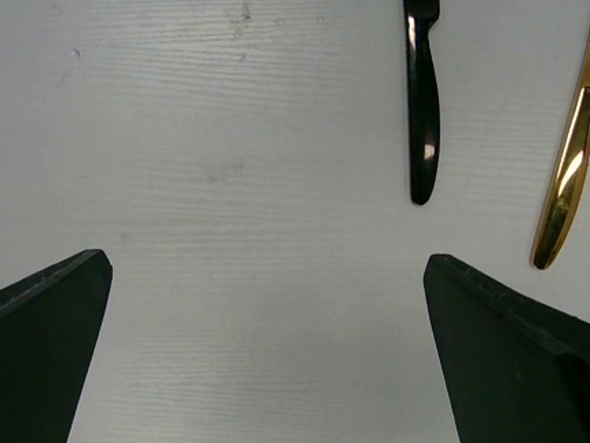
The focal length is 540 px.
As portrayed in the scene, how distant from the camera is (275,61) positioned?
29.3 centimetres

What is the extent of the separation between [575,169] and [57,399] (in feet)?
0.940

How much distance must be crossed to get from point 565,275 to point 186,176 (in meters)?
0.222

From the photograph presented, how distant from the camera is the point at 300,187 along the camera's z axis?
0.985ft

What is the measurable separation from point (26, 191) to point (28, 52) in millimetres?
77

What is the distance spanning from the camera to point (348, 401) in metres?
0.314

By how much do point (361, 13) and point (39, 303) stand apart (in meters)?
0.241

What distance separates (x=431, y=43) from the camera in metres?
0.293

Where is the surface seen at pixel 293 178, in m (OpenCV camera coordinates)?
(-0.001, -0.024, 0.300)

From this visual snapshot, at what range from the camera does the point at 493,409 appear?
0.341 feet

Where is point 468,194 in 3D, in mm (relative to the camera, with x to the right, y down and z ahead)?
(97, -15, 302)

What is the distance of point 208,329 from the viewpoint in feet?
1.010

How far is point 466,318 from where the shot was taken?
0.387ft

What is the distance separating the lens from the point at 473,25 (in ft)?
0.960

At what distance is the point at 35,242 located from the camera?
30.1 cm

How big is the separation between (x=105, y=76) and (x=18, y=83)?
0.049 m

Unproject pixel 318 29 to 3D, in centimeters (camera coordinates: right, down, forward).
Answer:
(1.3, -10.5, 29.2)

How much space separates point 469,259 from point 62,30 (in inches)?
10.25
